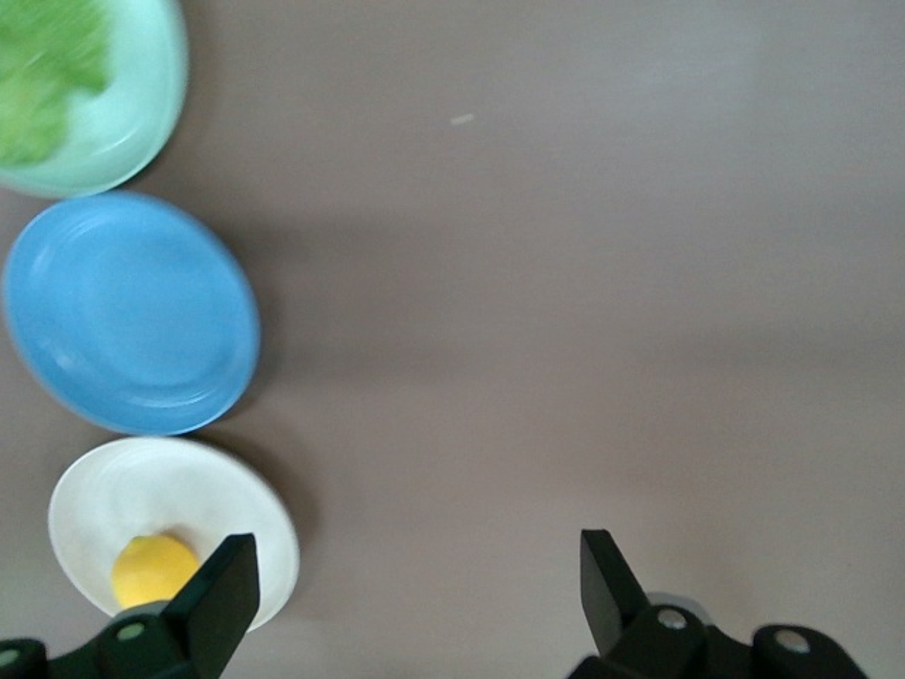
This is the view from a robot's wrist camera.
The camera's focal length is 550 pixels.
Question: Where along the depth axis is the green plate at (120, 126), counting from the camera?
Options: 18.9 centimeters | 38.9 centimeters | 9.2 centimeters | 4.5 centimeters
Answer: 38.9 centimeters

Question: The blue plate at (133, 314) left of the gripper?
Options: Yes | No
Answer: Yes

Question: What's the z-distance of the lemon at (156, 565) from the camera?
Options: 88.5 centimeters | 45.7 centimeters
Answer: 45.7 centimeters

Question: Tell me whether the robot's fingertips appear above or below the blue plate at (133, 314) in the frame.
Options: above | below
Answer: below

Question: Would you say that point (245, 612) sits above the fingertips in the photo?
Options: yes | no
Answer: no

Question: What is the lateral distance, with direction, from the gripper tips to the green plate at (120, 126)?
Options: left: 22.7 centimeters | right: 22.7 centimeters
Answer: left: 22.7 centimeters

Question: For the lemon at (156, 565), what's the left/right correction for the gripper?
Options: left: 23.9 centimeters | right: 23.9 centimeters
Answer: left: 23.9 centimeters

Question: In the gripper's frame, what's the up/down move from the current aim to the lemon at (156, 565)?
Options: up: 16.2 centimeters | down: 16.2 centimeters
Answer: down: 16.2 centimeters

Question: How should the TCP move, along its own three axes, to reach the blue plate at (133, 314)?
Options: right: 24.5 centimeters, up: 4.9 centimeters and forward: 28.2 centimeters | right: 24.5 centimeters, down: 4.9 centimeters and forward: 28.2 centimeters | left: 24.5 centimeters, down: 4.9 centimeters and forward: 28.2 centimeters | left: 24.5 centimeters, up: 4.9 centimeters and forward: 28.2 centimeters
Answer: left: 24.5 centimeters, up: 4.9 centimeters and forward: 28.2 centimeters

